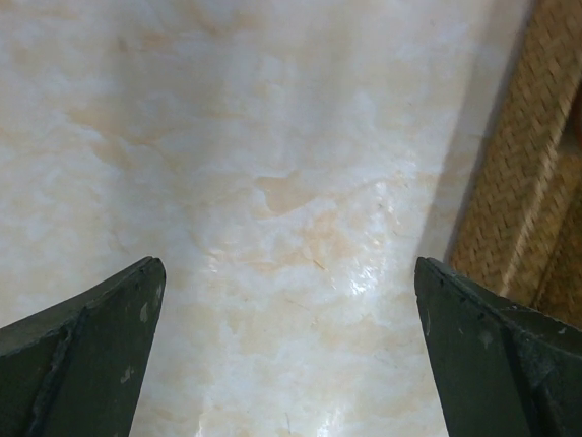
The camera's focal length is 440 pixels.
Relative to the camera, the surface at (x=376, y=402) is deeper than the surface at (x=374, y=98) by 0.071 m.
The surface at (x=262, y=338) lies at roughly 0.327 m from the camera.
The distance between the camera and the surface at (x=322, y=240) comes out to 0.311 m.
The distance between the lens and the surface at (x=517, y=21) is 0.286 m.
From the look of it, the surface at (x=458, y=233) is 0.325 m from the camera.
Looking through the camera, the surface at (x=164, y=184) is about 0.284 m away.
